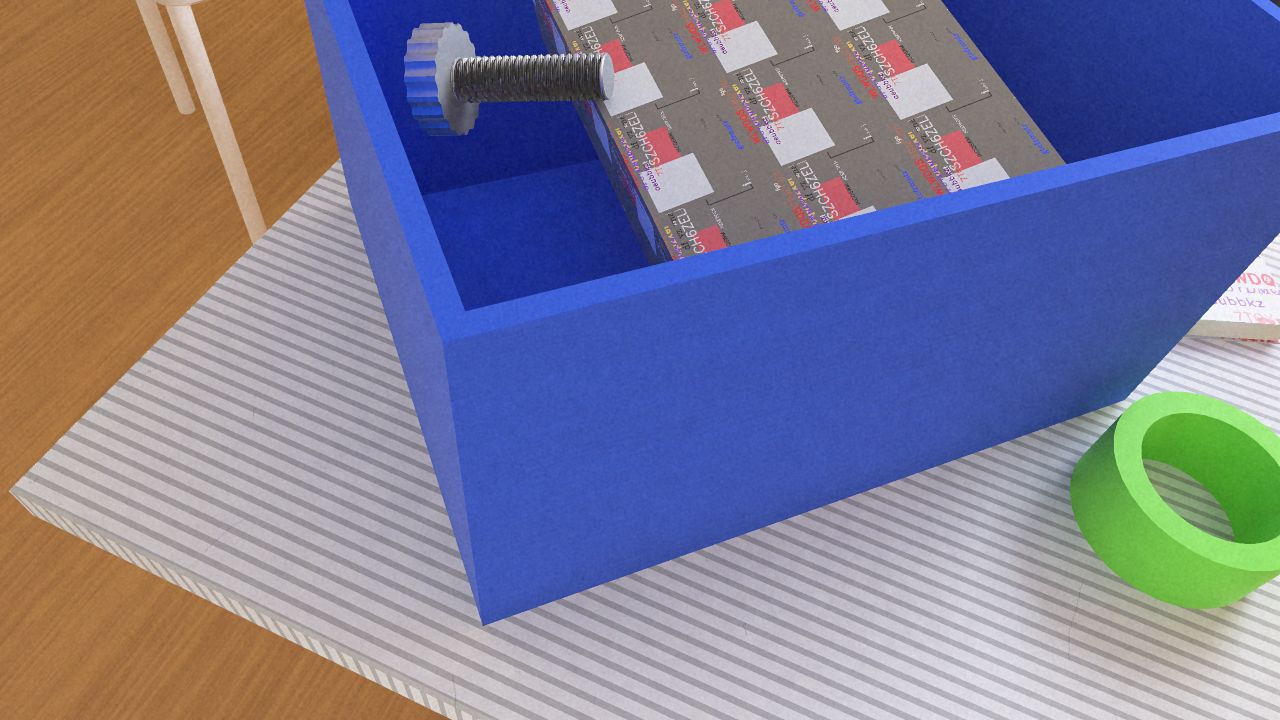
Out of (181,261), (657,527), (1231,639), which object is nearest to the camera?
(657,527)

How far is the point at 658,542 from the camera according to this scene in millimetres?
429

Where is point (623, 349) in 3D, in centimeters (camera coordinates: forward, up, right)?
(28.8, 0.3, -0.5)

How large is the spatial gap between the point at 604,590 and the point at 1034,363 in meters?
0.238

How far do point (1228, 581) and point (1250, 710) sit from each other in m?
0.063

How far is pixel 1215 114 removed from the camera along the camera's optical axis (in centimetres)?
43.4

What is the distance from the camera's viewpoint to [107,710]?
1.031 metres

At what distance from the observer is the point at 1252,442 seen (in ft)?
1.556

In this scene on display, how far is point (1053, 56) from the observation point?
0.515 m

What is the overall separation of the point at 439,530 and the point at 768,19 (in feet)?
0.956

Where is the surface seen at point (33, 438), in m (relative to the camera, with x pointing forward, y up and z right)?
(1.228, -0.108, -0.832)

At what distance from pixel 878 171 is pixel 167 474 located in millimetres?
376

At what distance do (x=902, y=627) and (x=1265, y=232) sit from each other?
0.254 m

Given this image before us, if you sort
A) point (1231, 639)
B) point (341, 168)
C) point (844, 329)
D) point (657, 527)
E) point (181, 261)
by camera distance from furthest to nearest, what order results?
point (181, 261) > point (341, 168) > point (1231, 639) > point (657, 527) > point (844, 329)

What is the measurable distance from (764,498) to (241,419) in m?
0.280

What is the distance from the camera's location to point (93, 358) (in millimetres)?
1314

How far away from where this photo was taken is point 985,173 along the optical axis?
0.359m

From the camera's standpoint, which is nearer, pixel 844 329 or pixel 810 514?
pixel 844 329

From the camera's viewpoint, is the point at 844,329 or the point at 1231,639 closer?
the point at 844,329

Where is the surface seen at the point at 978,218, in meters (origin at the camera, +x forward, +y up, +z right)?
(0.310, 0.049, 0.117)

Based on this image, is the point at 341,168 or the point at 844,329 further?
the point at 341,168

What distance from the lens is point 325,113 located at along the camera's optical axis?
1682 mm

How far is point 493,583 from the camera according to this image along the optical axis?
391 mm
